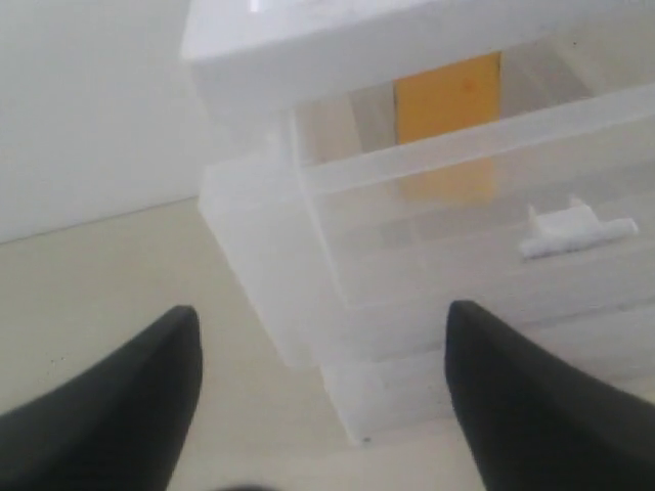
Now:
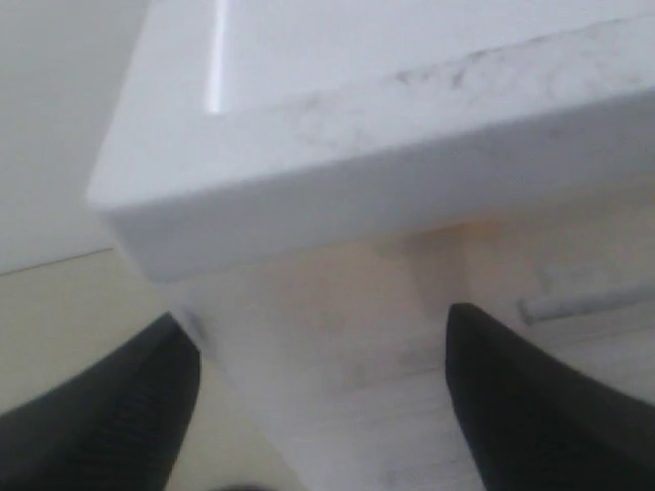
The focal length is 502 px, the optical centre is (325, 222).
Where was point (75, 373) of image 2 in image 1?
on the gripper
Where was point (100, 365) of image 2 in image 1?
on the gripper
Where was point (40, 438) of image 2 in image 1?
on the gripper
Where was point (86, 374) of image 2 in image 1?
on the gripper
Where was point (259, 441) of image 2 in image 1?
[265, 352]
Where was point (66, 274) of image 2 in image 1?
[93, 230]
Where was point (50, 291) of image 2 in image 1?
[80, 243]
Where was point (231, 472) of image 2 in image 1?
[242, 376]
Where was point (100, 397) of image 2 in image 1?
on the gripper
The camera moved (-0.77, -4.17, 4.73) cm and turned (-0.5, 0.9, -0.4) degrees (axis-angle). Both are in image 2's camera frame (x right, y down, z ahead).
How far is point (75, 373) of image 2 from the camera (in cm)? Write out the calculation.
Match in image 1: it moves with the camera, so can't triangulate
Depth ~ 7.8 cm
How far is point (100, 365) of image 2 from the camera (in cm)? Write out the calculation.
Match in image 1: it moves with the camera, so can't triangulate
Depth ~ 8.4 cm
